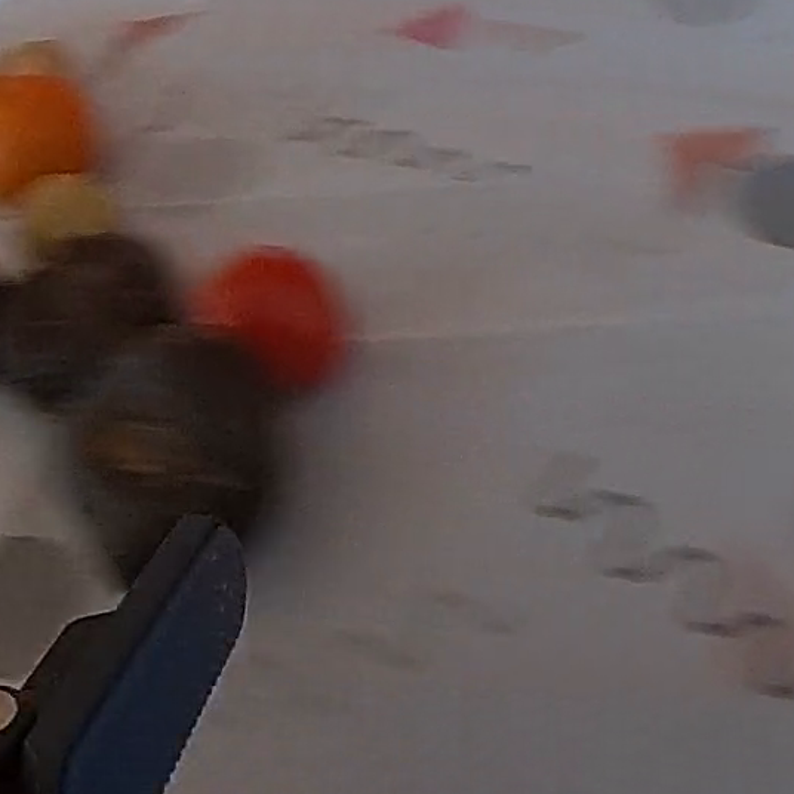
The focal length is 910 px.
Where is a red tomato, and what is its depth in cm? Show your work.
Position in the image: (276, 311)
Opposite edges: (223, 263), (341, 364)
Span in pixels = √((341 - 223)² + (364 - 263)²) = 155 px
Real span ≈ 3.1 cm
Depth = focal length · real span / span in pixels = 910 · 3.1 / 155 = 18.2 cm
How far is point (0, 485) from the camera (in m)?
0.170
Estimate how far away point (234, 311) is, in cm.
16.9
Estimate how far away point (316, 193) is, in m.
0.219
